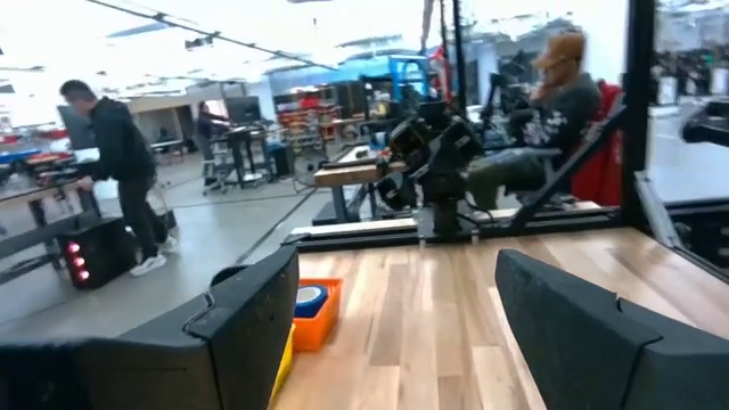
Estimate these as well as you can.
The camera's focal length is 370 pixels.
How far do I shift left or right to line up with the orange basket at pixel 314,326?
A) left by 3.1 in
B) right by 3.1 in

A)

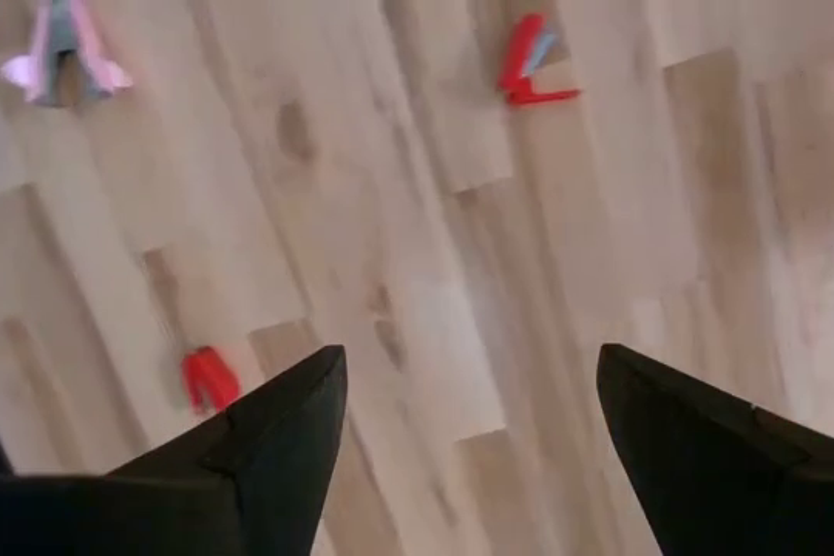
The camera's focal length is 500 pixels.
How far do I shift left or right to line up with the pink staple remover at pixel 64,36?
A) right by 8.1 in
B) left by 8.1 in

B)

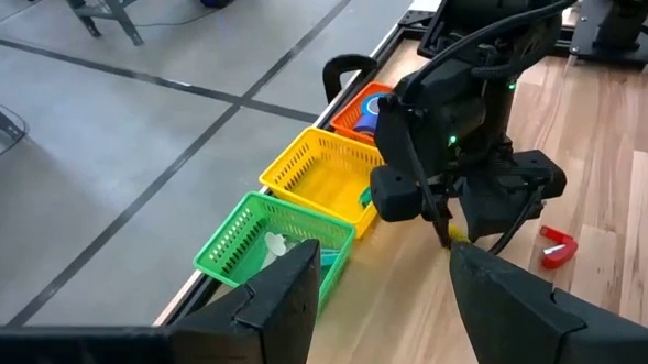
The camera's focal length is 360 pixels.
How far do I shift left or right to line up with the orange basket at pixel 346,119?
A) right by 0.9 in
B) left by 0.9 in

B)

